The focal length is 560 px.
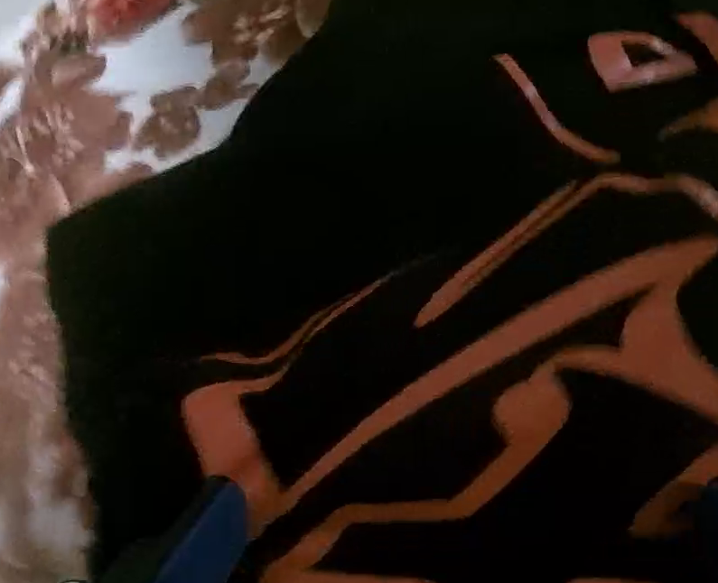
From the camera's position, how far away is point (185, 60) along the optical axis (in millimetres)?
348

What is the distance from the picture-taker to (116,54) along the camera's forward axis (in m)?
0.38

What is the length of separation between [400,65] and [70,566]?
22.7 centimetres

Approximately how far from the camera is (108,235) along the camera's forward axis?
0.17m

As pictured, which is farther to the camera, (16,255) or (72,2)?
(72,2)

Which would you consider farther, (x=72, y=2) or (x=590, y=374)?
(x=72, y=2)

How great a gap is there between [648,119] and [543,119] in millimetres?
35

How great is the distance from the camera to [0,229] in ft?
1.10

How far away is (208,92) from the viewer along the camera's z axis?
0.32 metres

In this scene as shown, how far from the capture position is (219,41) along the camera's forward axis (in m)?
0.35

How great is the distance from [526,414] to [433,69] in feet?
0.45

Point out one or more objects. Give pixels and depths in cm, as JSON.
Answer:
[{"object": "floral blanket", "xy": [38, 170], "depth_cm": 35.0}]

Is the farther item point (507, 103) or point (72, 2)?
point (72, 2)

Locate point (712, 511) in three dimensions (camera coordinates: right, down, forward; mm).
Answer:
(69, 44, 88)

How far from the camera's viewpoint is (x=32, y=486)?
0.20m

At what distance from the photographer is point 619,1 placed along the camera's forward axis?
0.22m

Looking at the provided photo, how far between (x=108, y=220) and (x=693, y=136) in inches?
7.66

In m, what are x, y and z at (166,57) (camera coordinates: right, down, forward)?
(-0.143, -0.166, 0.356)
